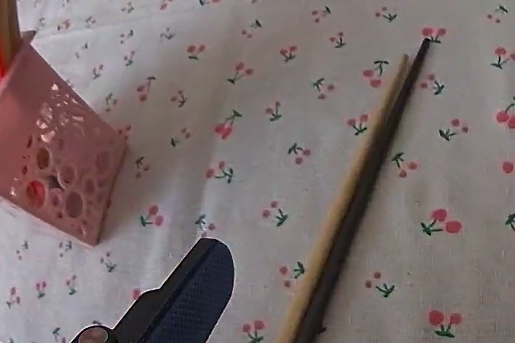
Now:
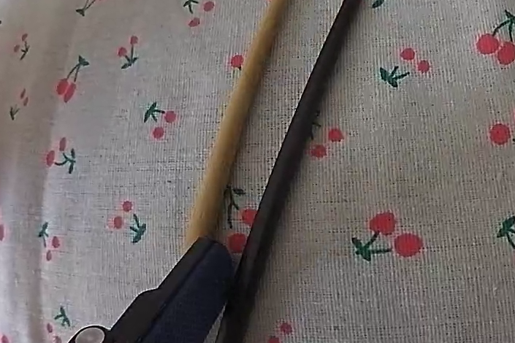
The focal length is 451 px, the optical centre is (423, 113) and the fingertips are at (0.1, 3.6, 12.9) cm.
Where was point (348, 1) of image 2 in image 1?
[420, 91]
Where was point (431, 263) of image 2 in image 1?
[465, 237]
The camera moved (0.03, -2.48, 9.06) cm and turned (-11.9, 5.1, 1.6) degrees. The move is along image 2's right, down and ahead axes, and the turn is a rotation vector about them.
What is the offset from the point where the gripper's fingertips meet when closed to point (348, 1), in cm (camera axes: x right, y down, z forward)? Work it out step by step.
In image 1: (420, 91)
Lens distortion: too large to triangulate
Depth by eye ≈ 13.5 cm
Right of the camera = (x - centre x) * depth / focal length = (348 - 423) * 13.5 / 451 = -2.2 cm
Down from the camera = (y - centre y) * depth / focal length = (1 - 113) * 13.5 / 451 = -3.4 cm
Offset = (right, down, depth) - fingertips = (-2.2, -3.4, 13.5) - (0.1, 3.6, 12.9) = (-2.3, -7.0, 0.6) cm
Between the fingers? no
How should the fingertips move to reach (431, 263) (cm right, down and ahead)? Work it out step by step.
In image 1: (465, 237)
Lens distortion: small
With the camera's turn undone = (465, 237) rotated by (11.9, -5.1, -1.6) degrees = (426, 139)
Shift in y = 139 - 263 = -124 px
Pixels from centre = 139 - 113 = 26 px
Depth = (focal length * move down - pixels from centre * move ahead) / shift = (451 * (-2.48) - 26 * 9.06) / (-124) = (-1118.48 - 235.56) / (-124) = -1354.04 / (-124) = 10.9 cm
Right of the camera = (x - centre x) * depth / focal length = (431 - 423) * 10.9 / 451 = 0.2 cm
Down from the camera = (y - centre y) * depth / focal length = (263 - 113) * 10.9 / 451 = 3.6 cm
Offset = (right, down, depth) - fingertips = (0.2, 3.6, 10.9) - (0.1, 3.6, 12.9) = (0.1, 0.0, -2.0) cm
Between the fingers? yes
